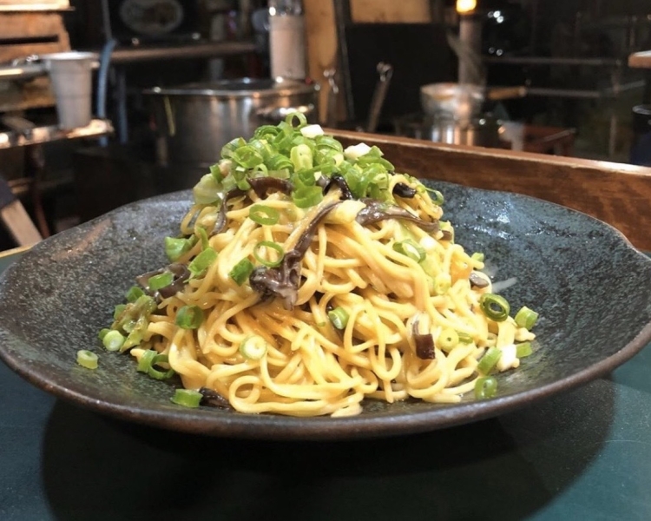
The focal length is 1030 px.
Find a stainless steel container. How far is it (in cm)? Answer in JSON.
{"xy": [222, 115], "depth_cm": 168.7}
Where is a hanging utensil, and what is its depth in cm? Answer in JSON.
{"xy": [379, 95], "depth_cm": 206.0}
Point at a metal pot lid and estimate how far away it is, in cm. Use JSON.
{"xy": [237, 89], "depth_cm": 183.4}
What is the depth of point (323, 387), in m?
1.01
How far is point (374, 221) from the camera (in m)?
1.08
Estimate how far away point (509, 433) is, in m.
0.99
